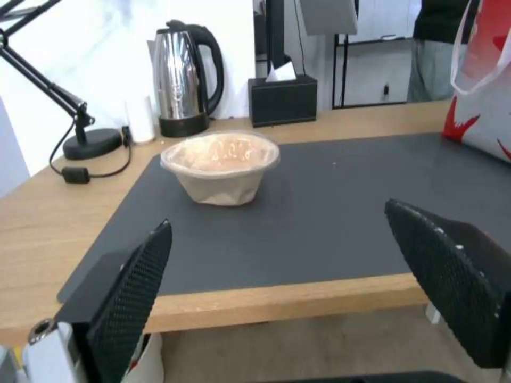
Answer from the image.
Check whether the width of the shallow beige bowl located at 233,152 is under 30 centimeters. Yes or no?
Yes
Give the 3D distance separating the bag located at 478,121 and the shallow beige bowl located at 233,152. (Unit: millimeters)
497 millimeters
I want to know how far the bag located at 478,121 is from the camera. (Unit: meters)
0.519 meters
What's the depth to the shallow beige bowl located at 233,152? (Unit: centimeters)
48.7 centimeters
